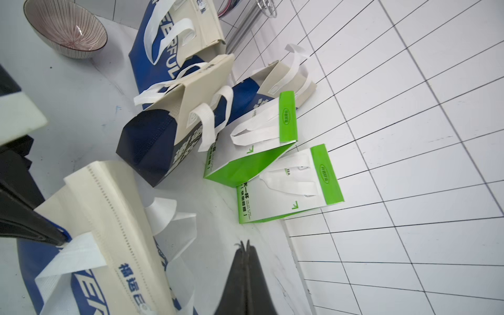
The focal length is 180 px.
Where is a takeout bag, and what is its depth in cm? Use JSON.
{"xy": [254, 140], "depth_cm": 34.4}
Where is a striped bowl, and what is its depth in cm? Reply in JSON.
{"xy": [67, 26], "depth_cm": 36.5}
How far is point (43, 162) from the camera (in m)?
0.289
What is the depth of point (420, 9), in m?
0.365
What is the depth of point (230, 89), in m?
0.275
